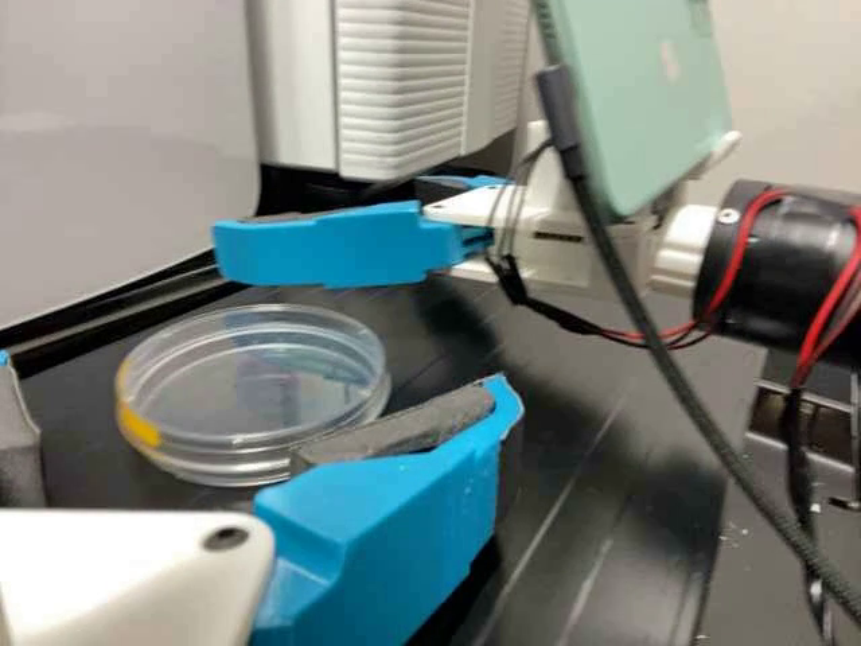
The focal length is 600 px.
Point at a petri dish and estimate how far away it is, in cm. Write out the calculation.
Pixel: (256, 384)
Opposite edges: (118, 423), (386, 366)
Size in the image = √((386 - 118)² + (423 - 366)²) = 274 px
Physical size ≈ 8.9 cm
Depth = focal length · physical size / size in the image = 600 · 8.9 / 274 = 19.5 cm
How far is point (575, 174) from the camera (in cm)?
14.1
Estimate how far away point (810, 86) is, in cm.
53.9
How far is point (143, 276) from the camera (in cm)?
31.7
